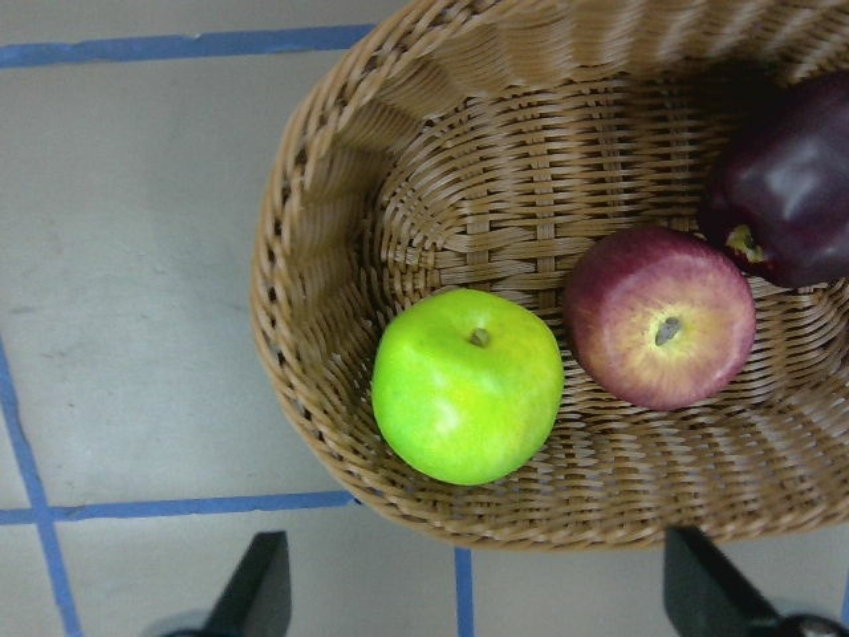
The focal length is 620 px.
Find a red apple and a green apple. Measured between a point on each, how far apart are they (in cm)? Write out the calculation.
Red apple: at (658, 308), depth ~ 23.8 cm
Green apple: at (467, 381), depth ~ 24.5 cm
Difference in the image plane ~ 7.9 cm
Depth difference = 24.5 - 23.8 = 0.7 cm
Distance = sqrt(difference in the image plane**2 + depth difference**2) = sqrt(7.9**2 + 0.7**2) = 7.9 cm
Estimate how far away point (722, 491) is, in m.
0.29
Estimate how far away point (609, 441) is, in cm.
31.4
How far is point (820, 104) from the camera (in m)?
0.22
